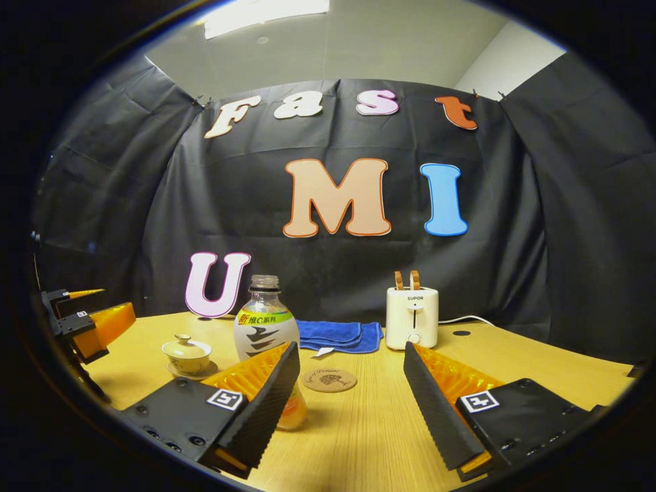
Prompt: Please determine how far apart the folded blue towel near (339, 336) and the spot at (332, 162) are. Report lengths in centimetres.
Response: Approx. 67.5 centimetres

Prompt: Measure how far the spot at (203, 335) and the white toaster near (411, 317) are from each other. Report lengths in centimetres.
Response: Approx. 52.3 centimetres

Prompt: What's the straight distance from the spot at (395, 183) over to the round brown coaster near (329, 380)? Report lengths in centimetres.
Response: Approx. 69.2 centimetres

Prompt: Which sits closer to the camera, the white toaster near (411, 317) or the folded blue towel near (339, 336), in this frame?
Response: The white toaster

